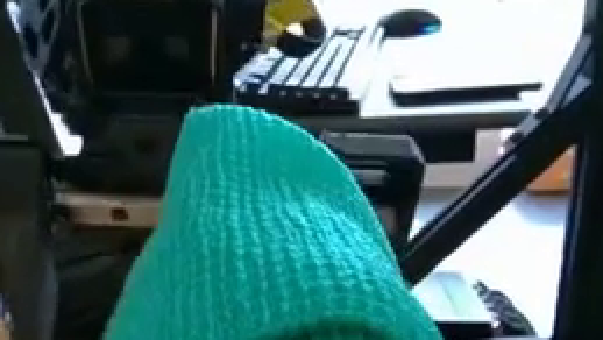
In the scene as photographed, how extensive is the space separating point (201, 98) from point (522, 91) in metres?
0.713

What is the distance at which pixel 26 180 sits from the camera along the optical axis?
23.5cm

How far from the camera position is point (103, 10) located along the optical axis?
23.8cm

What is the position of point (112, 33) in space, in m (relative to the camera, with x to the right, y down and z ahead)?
(-0.061, -0.044, 0.243)

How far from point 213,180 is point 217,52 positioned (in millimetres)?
131

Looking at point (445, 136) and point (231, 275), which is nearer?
point (231, 275)

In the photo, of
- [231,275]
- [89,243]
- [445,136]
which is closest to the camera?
[231,275]

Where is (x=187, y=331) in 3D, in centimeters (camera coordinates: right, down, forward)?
(-1.5, 2.0, 9.3)

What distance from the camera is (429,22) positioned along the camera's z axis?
1.310 meters

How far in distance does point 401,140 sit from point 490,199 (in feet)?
0.838

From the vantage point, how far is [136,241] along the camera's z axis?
26.6 cm

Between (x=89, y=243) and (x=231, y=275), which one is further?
(x=89, y=243)

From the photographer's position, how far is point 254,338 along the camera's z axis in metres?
0.087

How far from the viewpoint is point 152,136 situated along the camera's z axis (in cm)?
25.7

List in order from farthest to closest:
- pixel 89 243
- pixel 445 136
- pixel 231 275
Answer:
1. pixel 445 136
2. pixel 89 243
3. pixel 231 275

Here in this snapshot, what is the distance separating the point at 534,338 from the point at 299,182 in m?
0.532

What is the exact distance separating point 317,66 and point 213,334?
0.918m

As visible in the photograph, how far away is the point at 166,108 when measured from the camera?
0.264 m

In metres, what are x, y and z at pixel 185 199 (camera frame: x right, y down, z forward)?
(-0.020, 0.005, 0.127)

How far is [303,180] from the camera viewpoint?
12.9 cm

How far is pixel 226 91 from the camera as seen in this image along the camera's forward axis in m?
0.273

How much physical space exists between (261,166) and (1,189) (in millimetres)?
136
